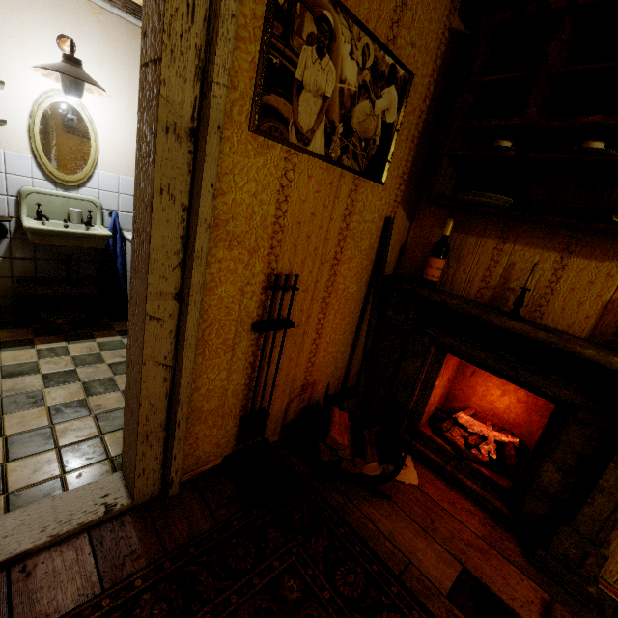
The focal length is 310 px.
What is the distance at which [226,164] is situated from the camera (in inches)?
48.4

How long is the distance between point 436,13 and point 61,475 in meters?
3.19

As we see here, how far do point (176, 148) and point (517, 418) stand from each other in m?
2.76

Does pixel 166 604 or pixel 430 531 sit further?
pixel 430 531

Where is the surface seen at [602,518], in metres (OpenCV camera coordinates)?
(1.46, 1.04, 1.54)

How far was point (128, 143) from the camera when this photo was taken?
3.15 m

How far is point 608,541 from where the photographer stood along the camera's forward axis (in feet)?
5.28

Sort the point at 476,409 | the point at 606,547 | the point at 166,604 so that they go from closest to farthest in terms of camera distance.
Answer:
the point at 166,604, the point at 606,547, the point at 476,409

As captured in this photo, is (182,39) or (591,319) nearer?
(182,39)

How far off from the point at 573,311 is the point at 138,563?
2.44m

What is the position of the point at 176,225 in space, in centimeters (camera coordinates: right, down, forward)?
(-51, -32, 118)

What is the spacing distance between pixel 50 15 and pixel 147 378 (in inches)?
128

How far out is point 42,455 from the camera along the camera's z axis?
1.68 metres

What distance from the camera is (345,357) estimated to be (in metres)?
2.39

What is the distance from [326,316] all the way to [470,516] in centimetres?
153

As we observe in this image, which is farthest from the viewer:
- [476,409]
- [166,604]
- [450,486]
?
[476,409]

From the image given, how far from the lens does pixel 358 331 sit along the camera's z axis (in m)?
2.38

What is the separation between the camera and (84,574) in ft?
4.07

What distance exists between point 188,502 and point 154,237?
1.36m

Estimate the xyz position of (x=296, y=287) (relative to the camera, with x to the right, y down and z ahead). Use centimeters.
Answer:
(-6, -12, 166)

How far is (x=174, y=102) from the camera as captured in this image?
3.37 feet

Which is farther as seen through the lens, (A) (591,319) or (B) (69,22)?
(B) (69,22)

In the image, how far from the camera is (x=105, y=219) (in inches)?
128
